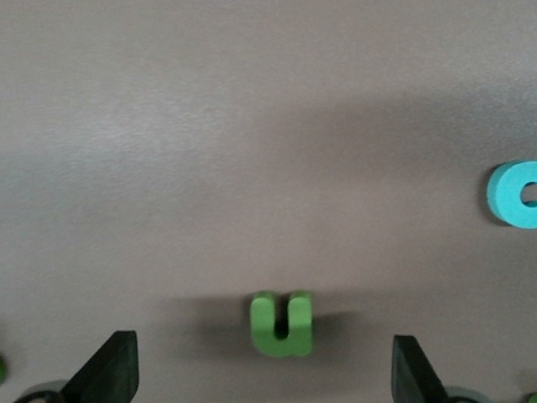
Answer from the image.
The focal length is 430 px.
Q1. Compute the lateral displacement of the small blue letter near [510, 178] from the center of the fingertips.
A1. right 0.089 metres

